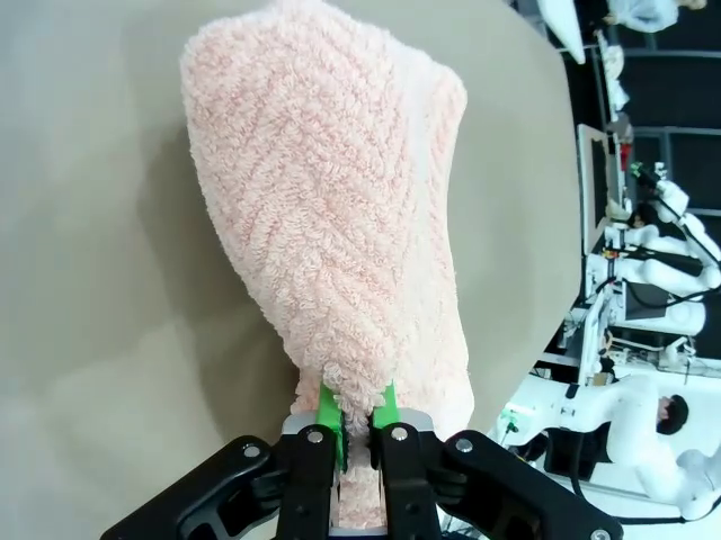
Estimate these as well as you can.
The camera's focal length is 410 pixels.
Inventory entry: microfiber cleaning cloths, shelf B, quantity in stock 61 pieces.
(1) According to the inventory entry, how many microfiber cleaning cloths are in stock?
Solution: There are 61 pieces in stock.
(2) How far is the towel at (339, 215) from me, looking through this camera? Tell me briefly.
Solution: Looks like 12 cm.
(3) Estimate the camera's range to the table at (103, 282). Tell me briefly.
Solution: About 15 cm from the camera.
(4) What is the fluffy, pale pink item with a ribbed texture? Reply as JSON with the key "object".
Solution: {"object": "towel"}
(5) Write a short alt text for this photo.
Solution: Robot gripper holding a pink towel
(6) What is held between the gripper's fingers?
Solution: A pink towel
